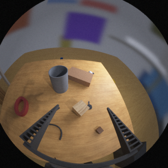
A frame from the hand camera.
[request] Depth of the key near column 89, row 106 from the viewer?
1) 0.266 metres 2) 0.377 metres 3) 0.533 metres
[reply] 1
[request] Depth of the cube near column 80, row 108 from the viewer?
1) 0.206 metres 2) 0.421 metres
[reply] 1
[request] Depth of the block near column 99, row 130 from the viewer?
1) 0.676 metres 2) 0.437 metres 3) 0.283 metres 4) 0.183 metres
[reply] 4
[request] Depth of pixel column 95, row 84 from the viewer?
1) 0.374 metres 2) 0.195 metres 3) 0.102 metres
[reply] 1
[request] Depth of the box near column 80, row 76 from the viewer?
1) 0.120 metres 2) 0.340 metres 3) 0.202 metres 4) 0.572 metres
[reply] 2
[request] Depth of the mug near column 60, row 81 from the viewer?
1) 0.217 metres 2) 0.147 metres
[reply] 1
